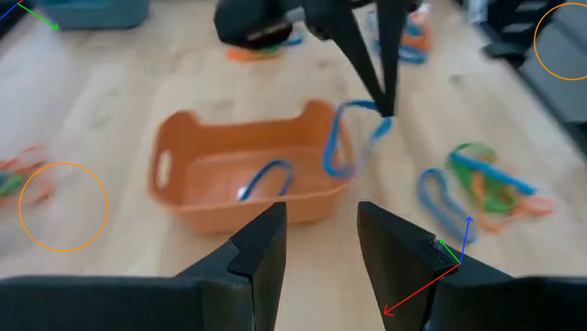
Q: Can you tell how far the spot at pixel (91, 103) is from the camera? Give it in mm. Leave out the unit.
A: 350
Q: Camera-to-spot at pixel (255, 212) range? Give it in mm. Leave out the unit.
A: 216
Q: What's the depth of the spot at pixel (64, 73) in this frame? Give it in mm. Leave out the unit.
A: 385
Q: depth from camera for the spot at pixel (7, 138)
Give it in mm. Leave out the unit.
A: 315
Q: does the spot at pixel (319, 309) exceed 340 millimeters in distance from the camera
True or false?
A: false
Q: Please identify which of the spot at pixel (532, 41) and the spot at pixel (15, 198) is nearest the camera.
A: spot at pixel (15, 198)
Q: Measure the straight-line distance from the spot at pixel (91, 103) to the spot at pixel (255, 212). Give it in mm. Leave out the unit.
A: 274
